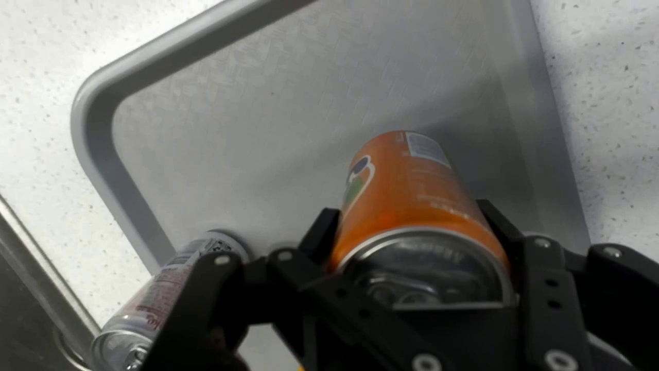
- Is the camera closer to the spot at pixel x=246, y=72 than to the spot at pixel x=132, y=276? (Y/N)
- Y
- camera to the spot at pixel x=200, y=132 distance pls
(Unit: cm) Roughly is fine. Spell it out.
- twenty-seven centimetres
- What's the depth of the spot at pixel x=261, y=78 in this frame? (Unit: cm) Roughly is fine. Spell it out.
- twenty-five centimetres
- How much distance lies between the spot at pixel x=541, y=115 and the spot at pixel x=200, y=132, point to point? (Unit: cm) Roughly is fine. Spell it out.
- twenty-two centimetres
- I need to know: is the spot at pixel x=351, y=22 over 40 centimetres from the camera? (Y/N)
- N
